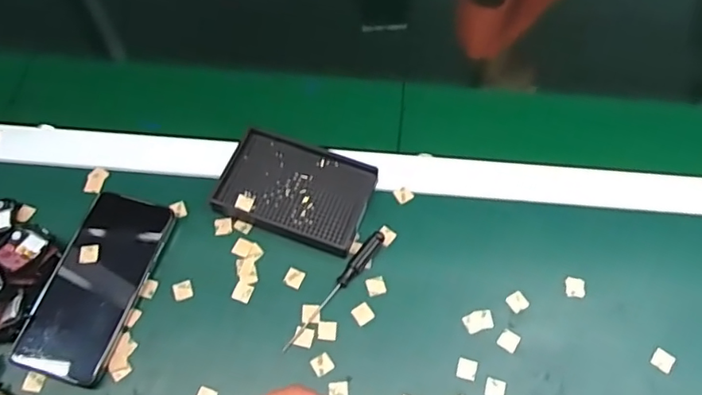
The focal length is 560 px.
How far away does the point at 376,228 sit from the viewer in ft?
1.720

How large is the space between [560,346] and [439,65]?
4.221 feet

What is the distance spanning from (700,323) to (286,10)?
79.7cm

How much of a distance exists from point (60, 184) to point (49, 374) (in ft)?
0.602

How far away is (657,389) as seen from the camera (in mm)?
464

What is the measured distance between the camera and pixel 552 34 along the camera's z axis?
1551mm

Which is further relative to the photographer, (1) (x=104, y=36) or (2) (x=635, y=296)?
(1) (x=104, y=36)

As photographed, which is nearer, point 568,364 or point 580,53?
point 568,364

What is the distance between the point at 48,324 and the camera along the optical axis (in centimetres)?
47.9

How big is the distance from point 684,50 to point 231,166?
1.447m

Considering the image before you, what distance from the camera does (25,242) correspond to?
49.1 cm

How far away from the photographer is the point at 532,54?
161.9cm

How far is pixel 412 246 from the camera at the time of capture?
0.521 metres

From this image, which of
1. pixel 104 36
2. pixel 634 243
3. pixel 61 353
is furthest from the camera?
pixel 104 36

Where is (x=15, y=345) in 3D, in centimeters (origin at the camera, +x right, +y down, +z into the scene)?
(-27.6, 12.2, 46.9)

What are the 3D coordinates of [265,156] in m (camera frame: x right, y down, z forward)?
(-0.082, -0.040, 0.543)

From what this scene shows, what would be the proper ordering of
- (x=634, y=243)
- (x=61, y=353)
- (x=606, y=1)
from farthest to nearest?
(x=606, y=1)
(x=634, y=243)
(x=61, y=353)

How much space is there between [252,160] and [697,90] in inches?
58.98

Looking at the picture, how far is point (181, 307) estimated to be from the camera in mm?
497

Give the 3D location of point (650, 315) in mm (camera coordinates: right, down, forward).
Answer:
(263, 104, 489)

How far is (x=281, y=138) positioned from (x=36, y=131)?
0.255 metres

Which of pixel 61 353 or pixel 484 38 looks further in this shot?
pixel 484 38

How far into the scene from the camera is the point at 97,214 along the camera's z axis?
52.2cm
